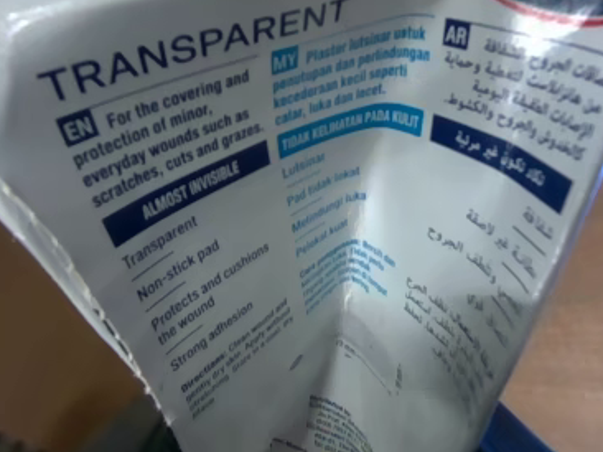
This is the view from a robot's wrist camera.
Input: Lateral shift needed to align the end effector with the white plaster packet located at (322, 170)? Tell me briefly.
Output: 0.001 m to the right to line up with the white plaster packet located at (322, 170).
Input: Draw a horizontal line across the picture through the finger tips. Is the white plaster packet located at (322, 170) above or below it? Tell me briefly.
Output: In the picture, the white plaster packet located at (322, 170) is above the finger tips.
